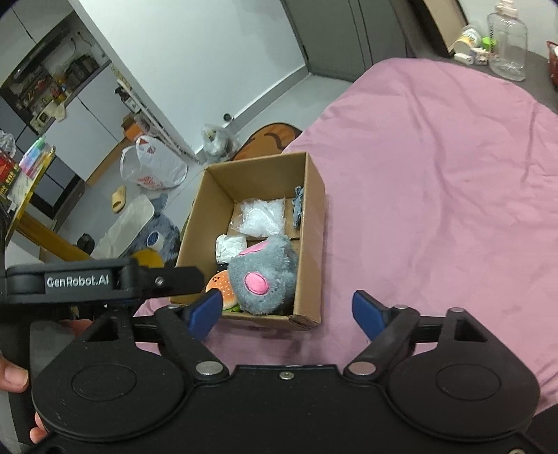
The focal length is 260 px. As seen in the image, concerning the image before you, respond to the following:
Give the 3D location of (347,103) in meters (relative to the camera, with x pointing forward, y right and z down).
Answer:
(0.467, 0.120, -0.253)

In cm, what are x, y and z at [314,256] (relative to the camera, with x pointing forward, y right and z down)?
(28.8, 3.0, 2.8)

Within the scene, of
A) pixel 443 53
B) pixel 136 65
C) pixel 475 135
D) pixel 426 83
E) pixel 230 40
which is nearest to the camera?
pixel 475 135

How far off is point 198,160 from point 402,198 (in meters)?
1.21

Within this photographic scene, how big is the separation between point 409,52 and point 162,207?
4.232 ft

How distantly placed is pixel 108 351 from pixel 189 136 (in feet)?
4.44

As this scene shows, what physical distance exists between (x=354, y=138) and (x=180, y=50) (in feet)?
3.40

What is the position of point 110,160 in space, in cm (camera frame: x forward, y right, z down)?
(188.9, -158.5, -62.7)

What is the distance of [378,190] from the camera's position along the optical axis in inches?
13.98

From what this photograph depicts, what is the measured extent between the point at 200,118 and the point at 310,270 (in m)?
1.21

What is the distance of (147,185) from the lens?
4.157ft

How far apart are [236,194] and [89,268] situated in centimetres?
32.4

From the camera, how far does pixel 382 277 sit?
29.6cm

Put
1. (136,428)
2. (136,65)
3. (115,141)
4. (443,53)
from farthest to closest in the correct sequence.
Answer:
1. (115,141)
2. (136,65)
3. (443,53)
4. (136,428)

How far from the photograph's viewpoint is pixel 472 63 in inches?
18.44

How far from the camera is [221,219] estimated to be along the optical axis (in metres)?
0.39

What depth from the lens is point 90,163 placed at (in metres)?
1.78

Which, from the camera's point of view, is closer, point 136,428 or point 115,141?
point 136,428

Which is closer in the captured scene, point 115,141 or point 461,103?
point 461,103

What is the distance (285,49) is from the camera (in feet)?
4.21

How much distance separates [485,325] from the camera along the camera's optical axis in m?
0.21

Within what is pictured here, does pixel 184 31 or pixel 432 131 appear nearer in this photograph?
pixel 432 131

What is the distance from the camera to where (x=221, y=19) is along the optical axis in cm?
93.9
